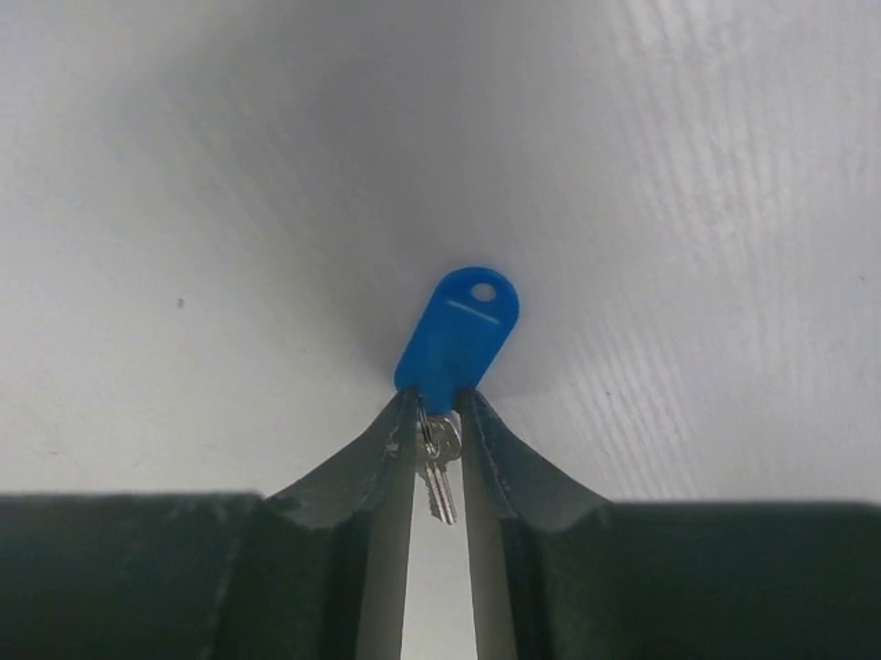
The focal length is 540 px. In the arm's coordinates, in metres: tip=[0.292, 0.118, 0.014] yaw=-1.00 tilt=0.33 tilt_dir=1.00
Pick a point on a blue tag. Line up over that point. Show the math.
Blue tag: pixel (470, 316)
Spot straight below the gripper: (437, 397)
Gap right in the image ≈ 0.008 m
Gap up in the image ≈ 0.028 m
Image right, in the arm's axes = (cos(yaw), sin(yaw)) = (cos(-1.00), sin(-1.00)) = (0.540, -0.841)
Image up, in the arm's axes = (-sin(yaw), cos(yaw)) = (0.841, 0.540)
Move = gap right × image right + gap up × image up = 0.008 × (0.540, -0.841) + 0.028 × (0.841, 0.540) = (0.028, 0.008) m
Goal = tip + move = (0.292, 0.118) + (0.028, 0.008) = (0.320, 0.126) m
Length of the move = √(0.028² + 0.008²) = 0.029 m
Lined up already (within 0.02 m)? 0.029 ≥ 0.02, so no
